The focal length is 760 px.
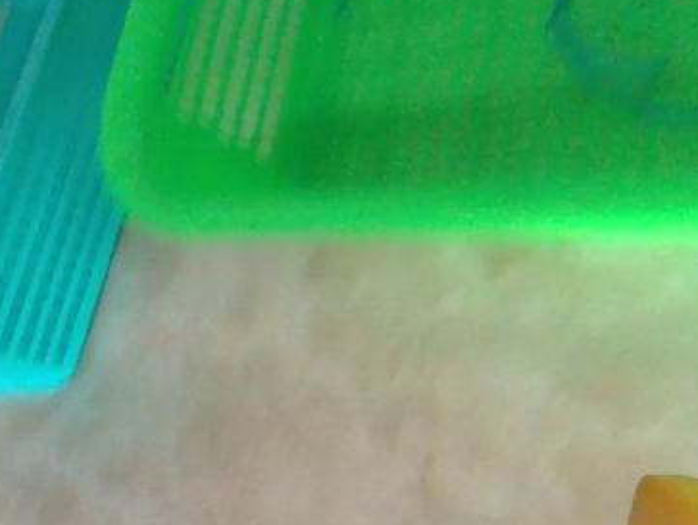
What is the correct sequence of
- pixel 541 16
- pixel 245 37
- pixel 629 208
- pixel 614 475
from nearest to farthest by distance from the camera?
1. pixel 629 208
2. pixel 614 475
3. pixel 541 16
4. pixel 245 37

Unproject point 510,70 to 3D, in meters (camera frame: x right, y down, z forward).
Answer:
(0.069, -0.082, 0.326)

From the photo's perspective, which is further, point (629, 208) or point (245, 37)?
point (245, 37)

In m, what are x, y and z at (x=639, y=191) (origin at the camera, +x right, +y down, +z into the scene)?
(0.069, -0.017, 0.185)

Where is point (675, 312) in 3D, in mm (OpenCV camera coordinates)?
(112, 17, 268)

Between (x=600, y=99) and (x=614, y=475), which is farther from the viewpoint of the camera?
(x=600, y=99)

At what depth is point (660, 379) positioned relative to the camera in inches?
10.39

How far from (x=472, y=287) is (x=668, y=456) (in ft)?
0.306

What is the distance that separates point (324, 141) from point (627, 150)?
0.142 meters

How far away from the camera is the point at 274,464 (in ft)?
1.087

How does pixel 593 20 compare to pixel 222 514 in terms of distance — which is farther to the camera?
pixel 222 514

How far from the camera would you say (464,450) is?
0.954ft

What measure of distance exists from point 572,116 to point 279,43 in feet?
0.490

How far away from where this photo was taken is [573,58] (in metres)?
0.312

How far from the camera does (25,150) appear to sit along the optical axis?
342mm

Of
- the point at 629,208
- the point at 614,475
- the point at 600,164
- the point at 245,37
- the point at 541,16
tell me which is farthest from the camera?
the point at 245,37

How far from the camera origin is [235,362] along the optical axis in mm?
360

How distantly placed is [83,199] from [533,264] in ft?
0.770

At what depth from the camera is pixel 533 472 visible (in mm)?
275

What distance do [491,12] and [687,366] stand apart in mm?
174

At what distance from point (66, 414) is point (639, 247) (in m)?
0.303

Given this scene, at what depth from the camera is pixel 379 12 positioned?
376 millimetres

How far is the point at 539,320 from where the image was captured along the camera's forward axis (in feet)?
0.956
